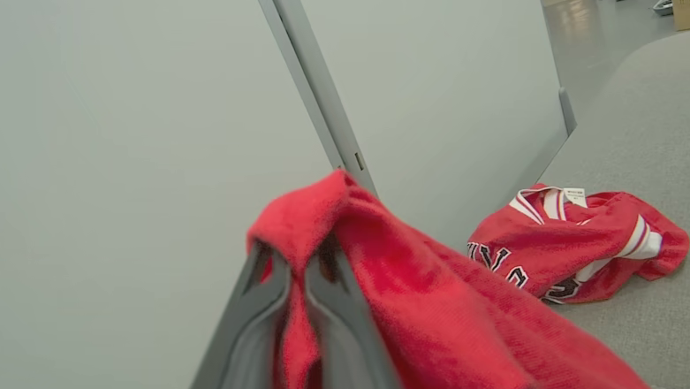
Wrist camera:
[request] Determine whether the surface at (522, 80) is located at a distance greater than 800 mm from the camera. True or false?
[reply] true
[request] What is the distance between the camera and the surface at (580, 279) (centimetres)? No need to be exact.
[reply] 48 cm
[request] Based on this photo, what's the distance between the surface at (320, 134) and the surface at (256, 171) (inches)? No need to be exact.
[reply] 6 in
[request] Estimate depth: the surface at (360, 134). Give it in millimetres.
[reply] 801 mm
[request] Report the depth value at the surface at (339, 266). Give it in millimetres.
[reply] 87 mm
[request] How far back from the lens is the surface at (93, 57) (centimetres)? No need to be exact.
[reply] 46 cm
